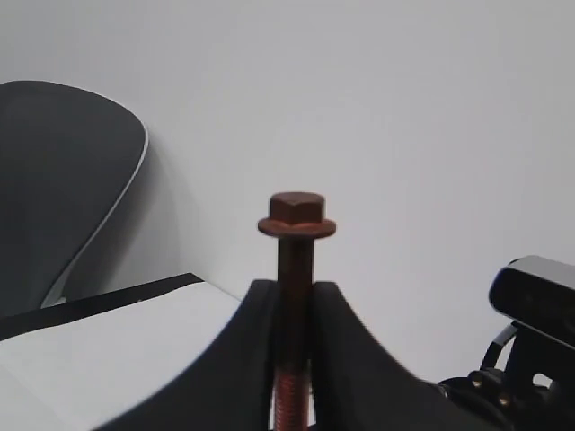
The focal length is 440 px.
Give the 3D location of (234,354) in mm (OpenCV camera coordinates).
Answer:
(-10, 29, 80)

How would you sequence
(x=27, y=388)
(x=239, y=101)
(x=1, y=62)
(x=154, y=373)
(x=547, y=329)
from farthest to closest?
(x=1, y=62), (x=239, y=101), (x=154, y=373), (x=27, y=388), (x=547, y=329)

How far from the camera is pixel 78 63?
97.8cm

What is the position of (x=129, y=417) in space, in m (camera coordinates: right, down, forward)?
(-0.021, 0.030, 0.061)

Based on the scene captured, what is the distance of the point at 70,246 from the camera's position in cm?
79.8

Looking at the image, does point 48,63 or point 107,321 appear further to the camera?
point 48,63

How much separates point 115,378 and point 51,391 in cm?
6.7

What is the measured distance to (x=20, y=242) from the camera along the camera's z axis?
0.855 m

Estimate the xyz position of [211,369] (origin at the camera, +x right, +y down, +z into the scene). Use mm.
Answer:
(-13, 29, 75)

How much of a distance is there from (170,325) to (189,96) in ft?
1.388

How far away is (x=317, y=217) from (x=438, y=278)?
57.4 cm

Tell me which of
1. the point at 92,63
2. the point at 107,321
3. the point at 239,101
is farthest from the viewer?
the point at 92,63

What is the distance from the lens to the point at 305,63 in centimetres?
72.1

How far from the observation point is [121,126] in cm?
86.3

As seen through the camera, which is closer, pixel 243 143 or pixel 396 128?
pixel 396 128

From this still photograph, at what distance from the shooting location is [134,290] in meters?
0.715

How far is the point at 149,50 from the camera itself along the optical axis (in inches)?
34.73

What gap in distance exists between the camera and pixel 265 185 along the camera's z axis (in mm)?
772

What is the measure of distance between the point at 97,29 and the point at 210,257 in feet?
1.789

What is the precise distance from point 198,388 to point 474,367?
2.117 ft

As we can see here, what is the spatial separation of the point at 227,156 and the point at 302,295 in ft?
2.329

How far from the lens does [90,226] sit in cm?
79.3

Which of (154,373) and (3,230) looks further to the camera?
(3,230)
